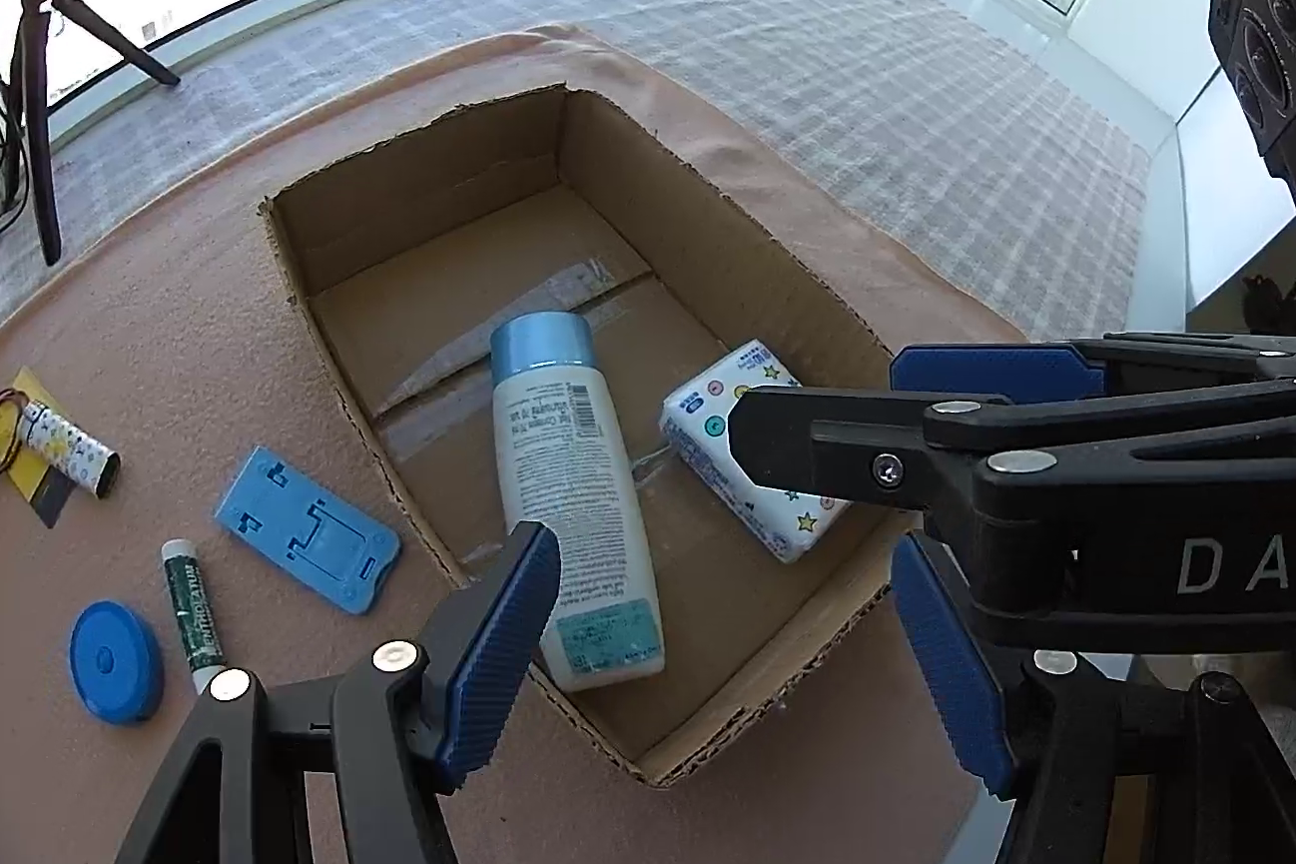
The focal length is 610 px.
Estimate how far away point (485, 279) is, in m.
0.29
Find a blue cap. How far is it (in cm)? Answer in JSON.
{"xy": [543, 343], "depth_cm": 24.6}
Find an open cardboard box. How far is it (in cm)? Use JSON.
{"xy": [422, 187], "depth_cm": 27.1}
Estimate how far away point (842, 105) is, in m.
0.51
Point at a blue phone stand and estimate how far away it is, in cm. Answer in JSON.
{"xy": [309, 527], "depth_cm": 19.7}
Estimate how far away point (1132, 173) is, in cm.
69.4
